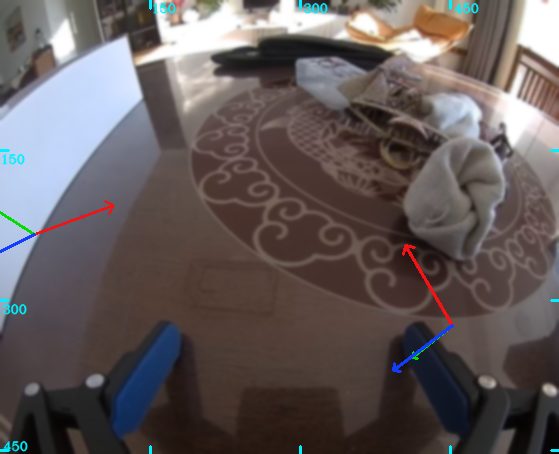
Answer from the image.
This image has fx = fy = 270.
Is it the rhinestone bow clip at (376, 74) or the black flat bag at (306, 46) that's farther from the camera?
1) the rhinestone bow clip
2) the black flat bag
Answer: 2)
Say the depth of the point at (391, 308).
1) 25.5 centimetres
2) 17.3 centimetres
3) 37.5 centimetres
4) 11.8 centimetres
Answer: 4)
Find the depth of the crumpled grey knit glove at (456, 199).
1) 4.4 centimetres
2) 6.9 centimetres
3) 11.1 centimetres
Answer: 3)
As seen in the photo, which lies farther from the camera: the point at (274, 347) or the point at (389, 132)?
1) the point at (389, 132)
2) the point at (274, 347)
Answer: 1)
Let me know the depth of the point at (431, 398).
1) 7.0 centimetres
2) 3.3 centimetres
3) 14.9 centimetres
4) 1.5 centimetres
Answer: 1)
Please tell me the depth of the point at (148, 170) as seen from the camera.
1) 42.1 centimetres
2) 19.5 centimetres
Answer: 2)
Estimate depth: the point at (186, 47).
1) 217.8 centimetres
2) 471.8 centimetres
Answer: 1)
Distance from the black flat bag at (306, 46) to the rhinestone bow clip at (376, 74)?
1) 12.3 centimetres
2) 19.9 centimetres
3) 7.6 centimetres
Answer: 2)
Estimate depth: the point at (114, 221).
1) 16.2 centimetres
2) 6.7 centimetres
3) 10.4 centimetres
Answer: 1)
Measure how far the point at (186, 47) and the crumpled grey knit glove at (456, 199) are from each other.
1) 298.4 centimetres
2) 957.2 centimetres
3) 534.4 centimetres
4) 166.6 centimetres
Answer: 1)
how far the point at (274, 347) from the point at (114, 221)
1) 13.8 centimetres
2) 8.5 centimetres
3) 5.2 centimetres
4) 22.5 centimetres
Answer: 1)
